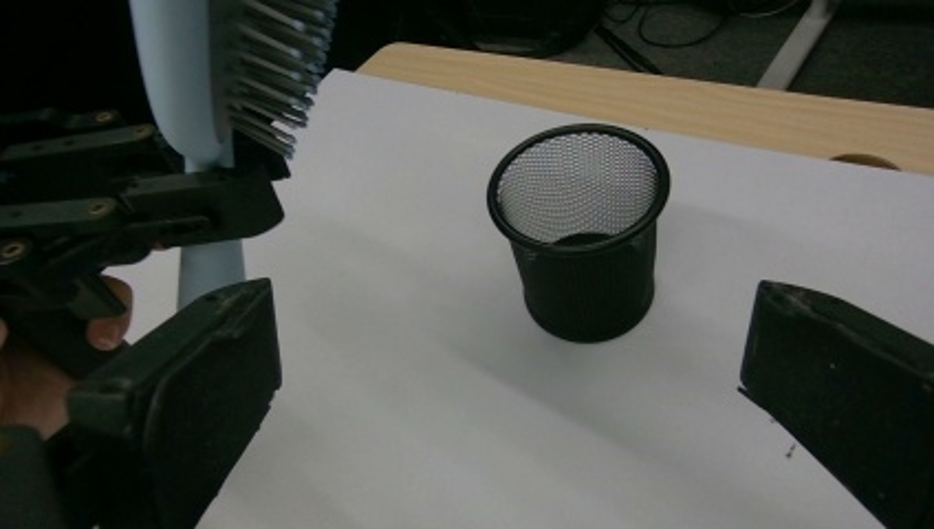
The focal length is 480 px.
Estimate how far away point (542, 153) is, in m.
0.272
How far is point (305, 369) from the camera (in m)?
0.336
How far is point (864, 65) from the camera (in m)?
1.237
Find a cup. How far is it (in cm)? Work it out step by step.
Location: (578, 188)
Endpoints: (578, 124), (578, 340)
Size in the image = 340 - 124 = 216 px
True size: about 12.6 cm
Distance from the camera = focal length * true size / size in the image = 480 * 12.6 / 216 = 28.0 cm
